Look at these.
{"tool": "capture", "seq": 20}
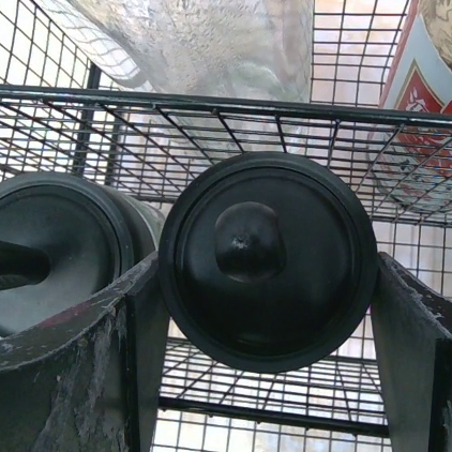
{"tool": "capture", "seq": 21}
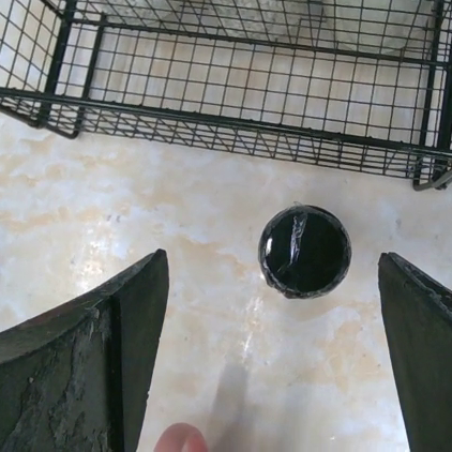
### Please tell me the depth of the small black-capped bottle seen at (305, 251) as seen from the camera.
8.0 inches

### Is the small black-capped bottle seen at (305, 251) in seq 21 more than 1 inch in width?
yes

